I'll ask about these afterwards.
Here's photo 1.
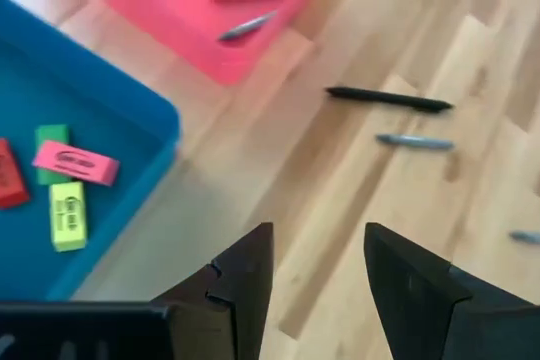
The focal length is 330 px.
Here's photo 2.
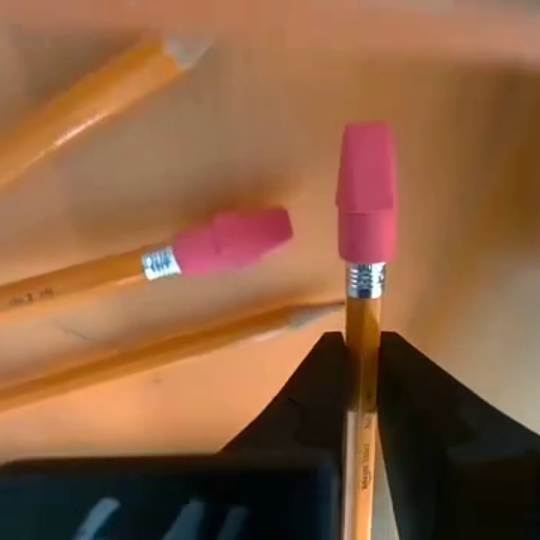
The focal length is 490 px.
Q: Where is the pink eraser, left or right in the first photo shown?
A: left
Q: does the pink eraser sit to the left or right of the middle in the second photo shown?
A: right
